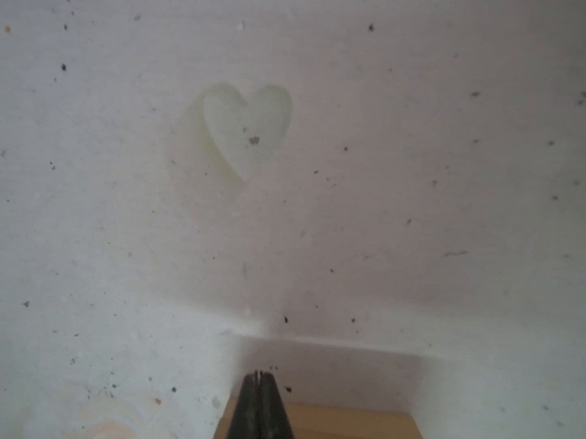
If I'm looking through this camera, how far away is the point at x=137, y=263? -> 10.8 cm
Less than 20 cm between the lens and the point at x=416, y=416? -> yes
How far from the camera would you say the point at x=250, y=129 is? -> 10.2 cm
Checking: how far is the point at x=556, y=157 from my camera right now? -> 10.2 cm
